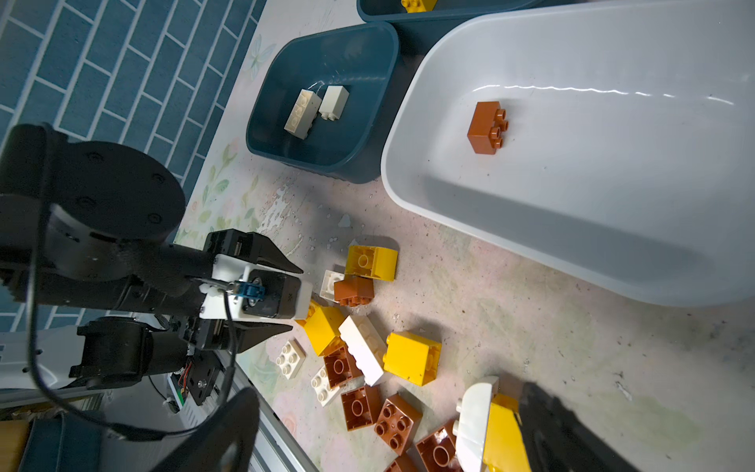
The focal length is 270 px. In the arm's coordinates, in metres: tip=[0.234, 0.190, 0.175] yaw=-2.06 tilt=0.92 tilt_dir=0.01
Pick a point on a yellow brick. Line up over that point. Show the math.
Yellow brick: pixel (413, 356)
Where the gripper would land: (482, 361)
Offset right in the image ~ -0.050 m
Offset up in the image ~ 0.004 m
Image right, in the arm's axes = (cos(yaw), sin(yaw)) = (cos(-2.06), sin(-2.06)) = (-0.470, -0.883)
Image up, in the arm's axes = (-sin(yaw), cos(yaw)) = (0.883, -0.470)
Move = offset right * image right + offset up * image up = -0.050 * (-0.470, -0.883) + 0.004 * (0.883, -0.470) = (0.027, 0.042) m
New position = tip + move = (0.234, 0.190) + (0.027, 0.042) = (0.261, 0.232) m
Length of the move = sqrt(0.027**2 + 0.042**2) = 0.050 m
Already lined up (within 0.02 m)? 0.050 >= 0.02, so no
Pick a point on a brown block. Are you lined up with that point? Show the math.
Brown block: pixel (399, 418)
Where the gripper would land: (482, 361)
Offset right in the image ~ -0.070 m
Offset up in the image ~ -0.044 m
Image right, in the arm's axes = (cos(yaw), sin(yaw)) = (cos(-2.06), sin(-2.06)) = (-0.470, -0.883)
Image up, in the arm's axes = (-sin(yaw), cos(yaw)) = (0.883, -0.470)
Move = offset right * image right + offset up * image up = -0.070 * (-0.470, -0.883) + (-0.044) * (0.883, -0.470) = (-0.006, 0.082) m
New position = tip + move = (0.234, 0.190) + (-0.006, 0.082) = (0.228, 0.272) m
Length of the move = sqrt((-0.006)**2 + 0.082**2) = 0.082 m
Lined up (within 0.02 m)? 0.082 >= 0.02, so no
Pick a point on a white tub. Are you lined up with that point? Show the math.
White tub: pixel (614, 190)
Where the gripper would land: (482, 361)
Offset right in the image ~ 0.111 m
Offset up in the image ~ 0.117 m
Image right, in the arm's axes = (cos(yaw), sin(yaw)) = (cos(-2.06), sin(-2.06)) = (-0.470, -0.883)
Image up, in the arm's axes = (-sin(yaw), cos(yaw)) = (0.883, -0.470)
Move = offset right * image right + offset up * image up = 0.111 * (-0.470, -0.883) + 0.117 * (0.883, -0.470) = (0.051, -0.153) m
New position = tip + move = (0.234, 0.190) + (0.051, -0.153) = (0.285, 0.037) m
Length of the move = sqrt(0.051**2 + (-0.153)**2) = 0.161 m
Lined up (within 0.02 m)? 0.161 >= 0.02, so no
